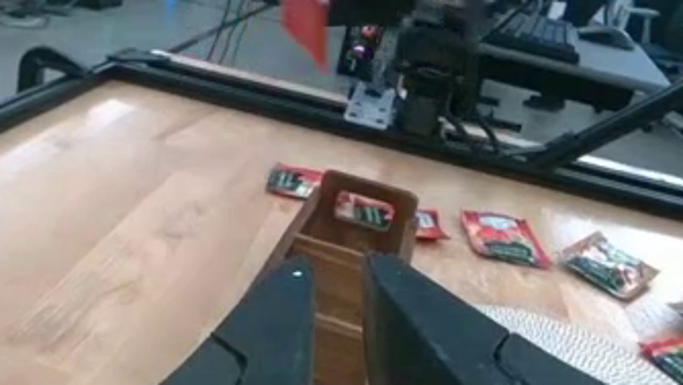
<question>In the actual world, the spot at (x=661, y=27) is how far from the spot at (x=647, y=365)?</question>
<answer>459.6 cm</answer>
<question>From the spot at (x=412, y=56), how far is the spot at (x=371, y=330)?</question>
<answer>66.7 cm</answer>
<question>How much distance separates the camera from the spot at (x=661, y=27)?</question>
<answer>448.4 cm</answer>
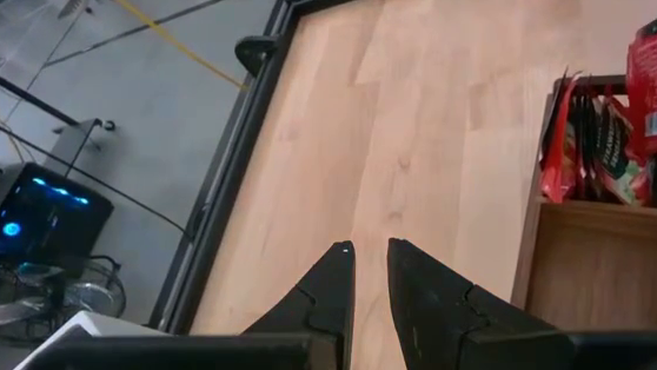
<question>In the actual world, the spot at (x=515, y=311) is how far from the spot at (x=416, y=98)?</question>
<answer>33.9 cm</answer>
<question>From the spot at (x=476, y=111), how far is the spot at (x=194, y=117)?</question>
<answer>216.0 cm</answer>
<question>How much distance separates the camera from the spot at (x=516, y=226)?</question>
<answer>27.9 cm</answer>
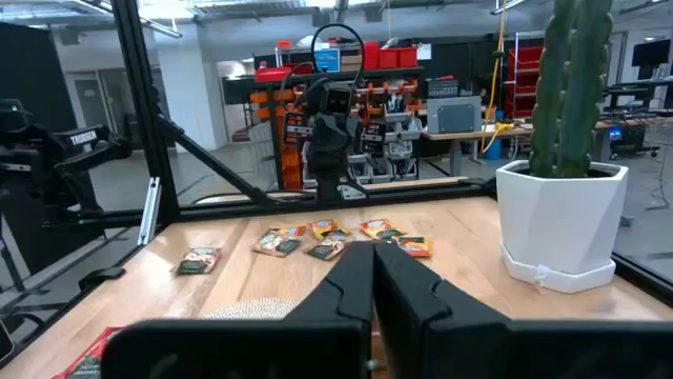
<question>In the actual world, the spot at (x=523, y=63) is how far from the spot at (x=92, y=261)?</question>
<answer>492.7 cm</answer>
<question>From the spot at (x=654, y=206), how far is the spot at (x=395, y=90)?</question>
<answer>242.4 cm</answer>
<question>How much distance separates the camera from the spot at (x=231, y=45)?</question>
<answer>489.6 cm</answer>
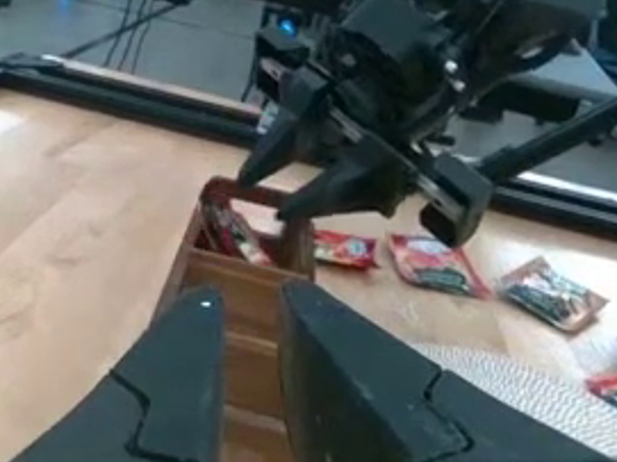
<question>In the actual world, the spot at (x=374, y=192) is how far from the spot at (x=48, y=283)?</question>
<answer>20.3 cm</answer>
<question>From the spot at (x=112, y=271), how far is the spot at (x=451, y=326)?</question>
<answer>22.9 cm</answer>
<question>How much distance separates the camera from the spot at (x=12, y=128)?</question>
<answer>64.2 cm</answer>
